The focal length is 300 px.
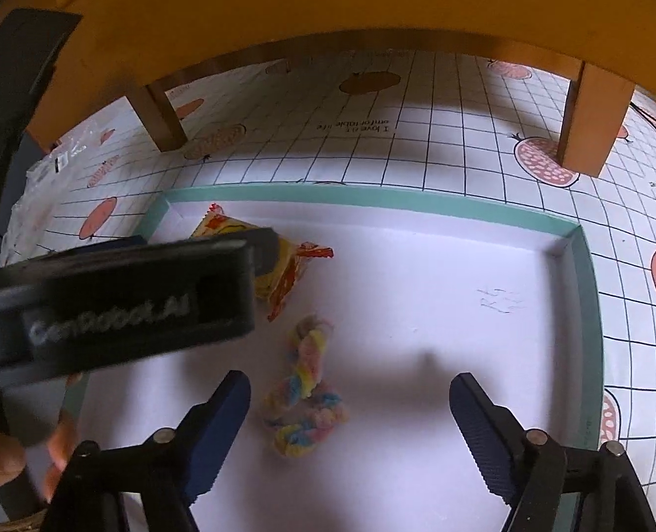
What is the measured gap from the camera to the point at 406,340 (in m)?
0.144

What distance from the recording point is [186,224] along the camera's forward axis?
22.8 centimetres

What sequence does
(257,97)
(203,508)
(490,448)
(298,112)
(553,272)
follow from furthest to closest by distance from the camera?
1. (257,97)
2. (298,112)
3. (553,272)
4. (203,508)
5. (490,448)

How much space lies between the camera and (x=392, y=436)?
0.395 feet

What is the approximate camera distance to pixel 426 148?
8.76 inches

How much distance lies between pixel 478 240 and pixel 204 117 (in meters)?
0.367

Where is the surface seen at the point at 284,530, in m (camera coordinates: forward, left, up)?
(0.103, 0.023, -0.126)

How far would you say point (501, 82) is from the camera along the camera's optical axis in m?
0.276

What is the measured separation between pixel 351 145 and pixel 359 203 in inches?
3.64

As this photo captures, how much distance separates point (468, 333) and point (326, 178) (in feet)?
0.490

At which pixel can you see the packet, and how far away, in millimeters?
[288,270], 153 millimeters

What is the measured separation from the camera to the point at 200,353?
0.537 feet

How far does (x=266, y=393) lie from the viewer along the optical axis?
14.4 centimetres

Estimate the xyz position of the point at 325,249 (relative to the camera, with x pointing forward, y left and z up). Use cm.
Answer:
(16.4, 0.1, 0.9)

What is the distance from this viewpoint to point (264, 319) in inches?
6.55

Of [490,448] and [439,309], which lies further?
[439,309]

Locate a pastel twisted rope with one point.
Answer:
(305, 398)

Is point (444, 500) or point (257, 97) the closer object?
point (444, 500)

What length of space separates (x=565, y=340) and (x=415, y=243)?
103 mm
